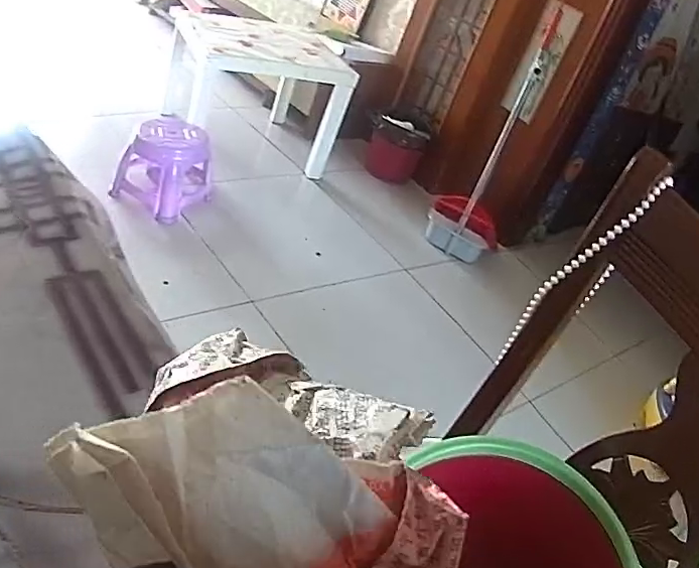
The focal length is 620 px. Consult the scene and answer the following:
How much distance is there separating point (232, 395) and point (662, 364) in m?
2.438

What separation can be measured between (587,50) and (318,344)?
1382 millimetres

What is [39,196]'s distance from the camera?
1.622 feet

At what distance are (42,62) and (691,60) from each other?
297.0 centimetres

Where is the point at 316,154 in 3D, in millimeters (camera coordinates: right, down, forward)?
(-113, -476, 2241)

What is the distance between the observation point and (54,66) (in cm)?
252.1

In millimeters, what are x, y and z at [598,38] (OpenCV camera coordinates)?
(858, -872, 1909)

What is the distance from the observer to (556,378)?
6.031 feet

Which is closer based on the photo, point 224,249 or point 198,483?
point 198,483

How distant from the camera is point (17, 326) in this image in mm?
374

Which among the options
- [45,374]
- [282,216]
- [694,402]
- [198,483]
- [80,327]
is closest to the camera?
[198,483]

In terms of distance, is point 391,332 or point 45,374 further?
point 391,332

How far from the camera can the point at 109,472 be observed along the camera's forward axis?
74 mm

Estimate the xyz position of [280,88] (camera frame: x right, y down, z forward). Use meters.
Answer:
(-0.276, -0.841, 2.545)

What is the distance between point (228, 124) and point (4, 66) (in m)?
1.107

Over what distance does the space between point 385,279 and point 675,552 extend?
1.527 m

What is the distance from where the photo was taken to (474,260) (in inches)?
85.81

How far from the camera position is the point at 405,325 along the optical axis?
1.775 m

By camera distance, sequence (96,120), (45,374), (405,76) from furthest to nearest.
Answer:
(405,76)
(96,120)
(45,374)

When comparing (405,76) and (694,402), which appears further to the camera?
(405,76)

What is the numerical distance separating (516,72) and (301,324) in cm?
130.7

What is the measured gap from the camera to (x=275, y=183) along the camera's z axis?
217.8cm

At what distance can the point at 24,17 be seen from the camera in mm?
2999
